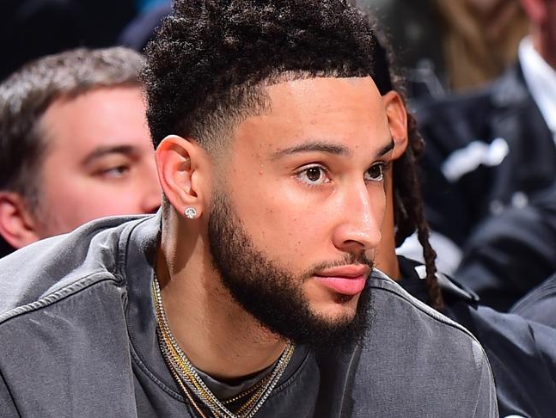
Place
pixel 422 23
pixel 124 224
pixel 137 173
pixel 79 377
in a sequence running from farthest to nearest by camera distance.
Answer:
pixel 422 23 → pixel 137 173 → pixel 124 224 → pixel 79 377

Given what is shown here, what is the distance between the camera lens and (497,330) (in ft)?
12.8

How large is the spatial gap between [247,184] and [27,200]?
64.9 inches

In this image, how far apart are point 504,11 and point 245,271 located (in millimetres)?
4706

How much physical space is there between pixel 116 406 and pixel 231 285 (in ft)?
0.87

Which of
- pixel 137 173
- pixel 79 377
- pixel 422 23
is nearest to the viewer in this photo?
pixel 79 377

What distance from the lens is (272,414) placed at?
3439 mm

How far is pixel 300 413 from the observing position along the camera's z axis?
3.46 meters

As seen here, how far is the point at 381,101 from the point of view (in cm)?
330

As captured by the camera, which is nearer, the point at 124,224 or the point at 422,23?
the point at 124,224

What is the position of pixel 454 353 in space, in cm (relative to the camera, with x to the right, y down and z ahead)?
(27, 22, 341)

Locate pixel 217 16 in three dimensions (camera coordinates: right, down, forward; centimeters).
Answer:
(-9, -28, 322)

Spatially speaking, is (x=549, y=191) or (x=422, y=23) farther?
(x=422, y=23)

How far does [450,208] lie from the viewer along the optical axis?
6.11 meters

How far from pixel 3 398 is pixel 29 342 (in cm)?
9

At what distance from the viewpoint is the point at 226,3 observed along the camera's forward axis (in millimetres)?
3229

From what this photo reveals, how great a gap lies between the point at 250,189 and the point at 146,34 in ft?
10.8

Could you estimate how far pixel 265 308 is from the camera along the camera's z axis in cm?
319

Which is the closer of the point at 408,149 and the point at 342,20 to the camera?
the point at 342,20

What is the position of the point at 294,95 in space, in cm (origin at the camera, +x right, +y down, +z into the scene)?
(2, -16, 312)

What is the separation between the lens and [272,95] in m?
3.13

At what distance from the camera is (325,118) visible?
3.11 metres

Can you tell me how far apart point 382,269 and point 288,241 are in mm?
732
